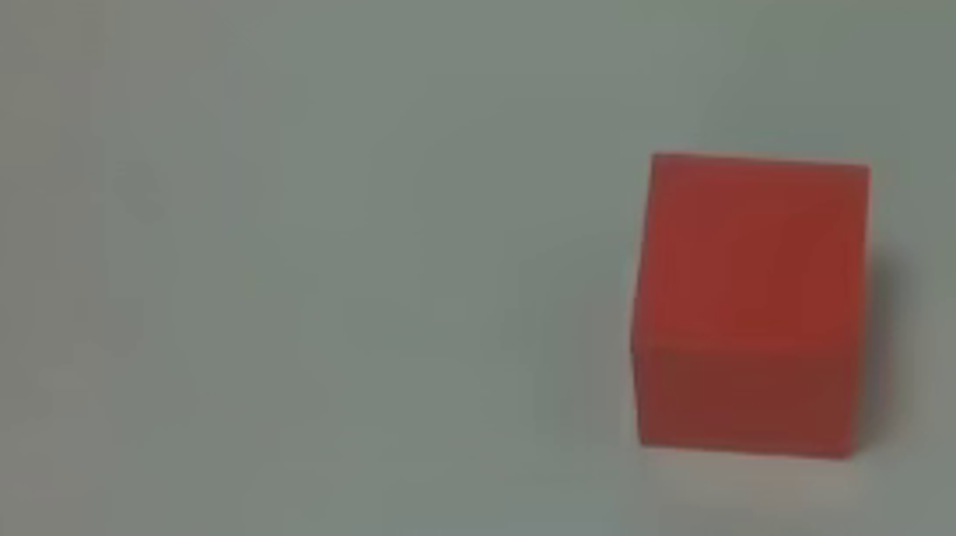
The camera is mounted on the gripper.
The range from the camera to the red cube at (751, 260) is 372 mm.
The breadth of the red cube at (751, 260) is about 40 mm.
